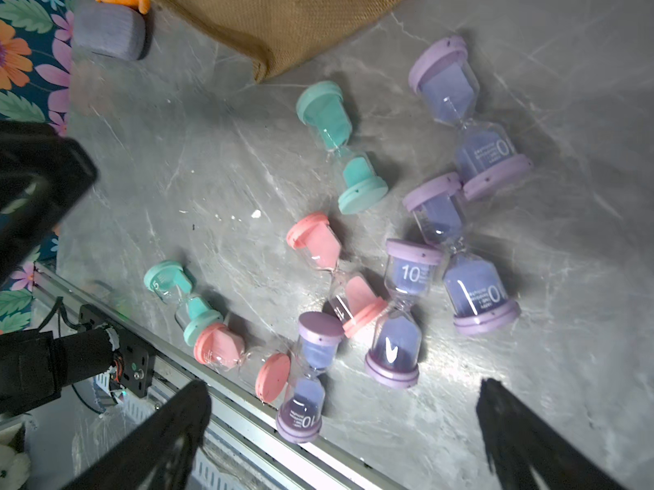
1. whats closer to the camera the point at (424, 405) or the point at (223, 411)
The nearer one is the point at (424, 405).
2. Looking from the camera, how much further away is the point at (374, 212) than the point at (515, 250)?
5.1 centimetres behind.
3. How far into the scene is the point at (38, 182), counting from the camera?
About 8.8 centimetres from the camera.
